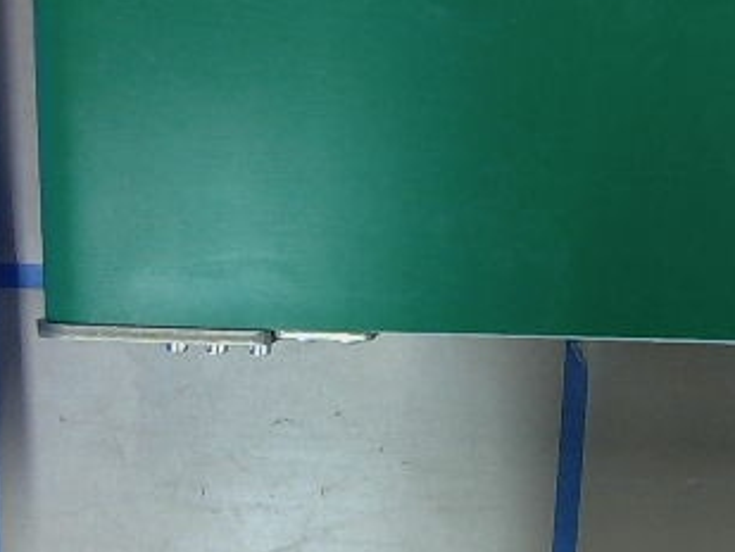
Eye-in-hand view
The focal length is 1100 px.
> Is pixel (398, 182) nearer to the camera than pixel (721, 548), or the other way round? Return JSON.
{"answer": "pixel (398, 182)"}
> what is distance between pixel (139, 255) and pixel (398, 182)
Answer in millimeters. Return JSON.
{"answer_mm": 91}
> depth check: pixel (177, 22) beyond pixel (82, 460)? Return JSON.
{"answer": false}
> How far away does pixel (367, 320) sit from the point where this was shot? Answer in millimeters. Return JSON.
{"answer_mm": 377}
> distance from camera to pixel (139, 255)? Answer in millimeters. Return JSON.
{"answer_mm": 386}
